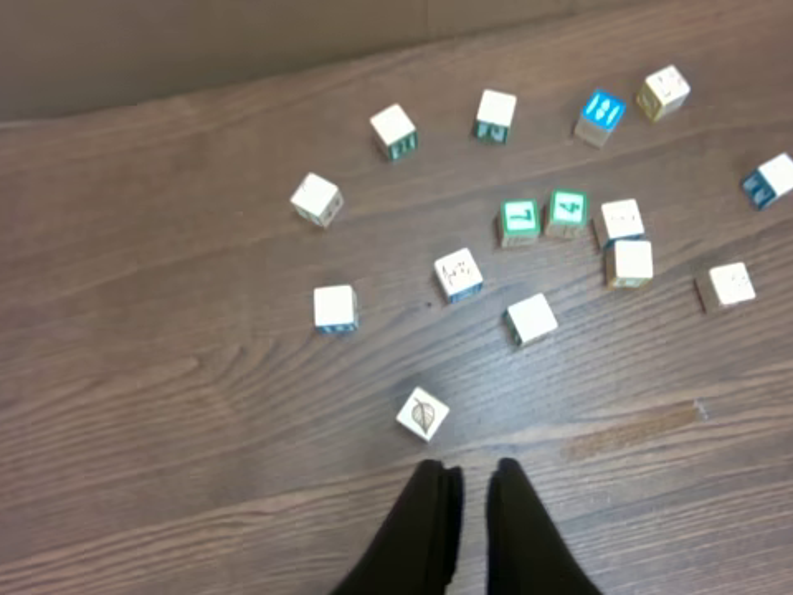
Q: Relative to the fingertips, is the blue-edged cube at x=603, y=113 or the teal-edged cube at x=517, y=217 nearer?
A: The teal-edged cube is nearer.
